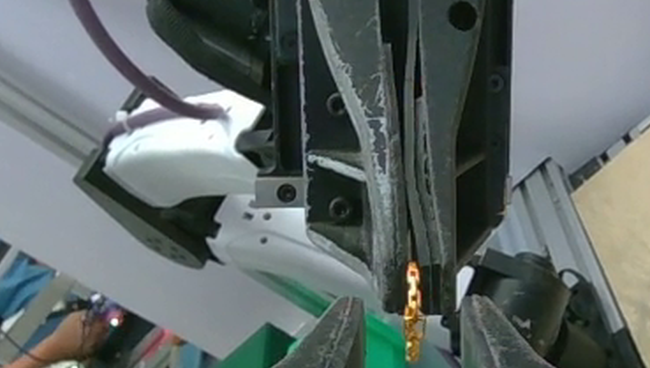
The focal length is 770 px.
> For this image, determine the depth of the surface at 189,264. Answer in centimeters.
59.6 cm, roughly.
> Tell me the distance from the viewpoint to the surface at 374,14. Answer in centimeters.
It's 19.8 cm away.
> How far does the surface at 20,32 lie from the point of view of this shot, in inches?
Looks like 30.1 in.
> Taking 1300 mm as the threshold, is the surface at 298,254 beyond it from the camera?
no
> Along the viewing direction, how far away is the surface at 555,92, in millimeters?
It's 764 mm away.
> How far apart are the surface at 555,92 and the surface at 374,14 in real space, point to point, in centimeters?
About 61.0 cm, straight-line.
